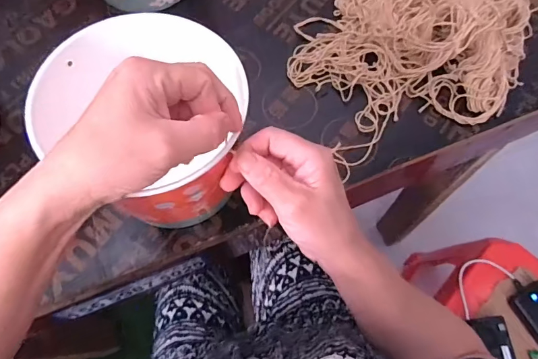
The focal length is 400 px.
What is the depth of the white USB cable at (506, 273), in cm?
73.4
